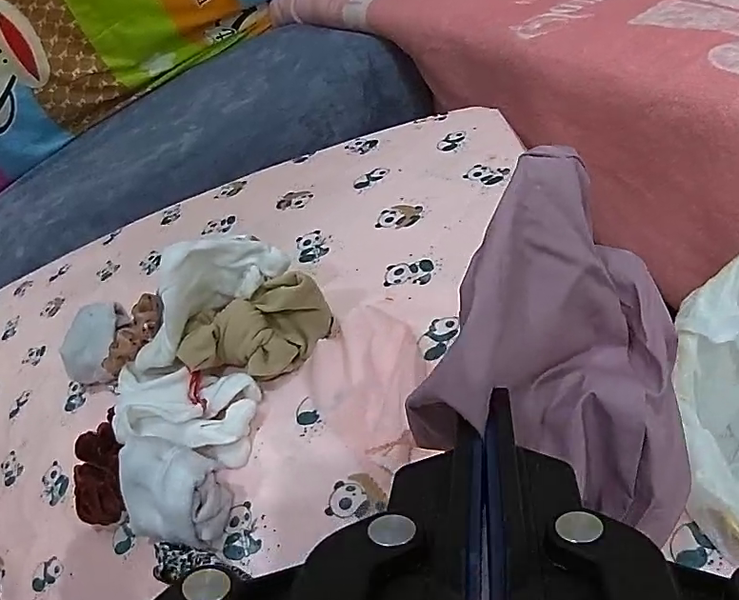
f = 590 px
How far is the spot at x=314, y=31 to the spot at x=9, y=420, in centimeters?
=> 77.2
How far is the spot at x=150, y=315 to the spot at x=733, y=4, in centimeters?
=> 58.5
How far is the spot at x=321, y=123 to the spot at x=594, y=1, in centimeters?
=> 40.3
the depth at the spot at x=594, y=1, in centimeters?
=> 53.6
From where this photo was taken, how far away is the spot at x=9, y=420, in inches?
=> 17.5
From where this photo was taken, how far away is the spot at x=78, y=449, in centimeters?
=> 34.4
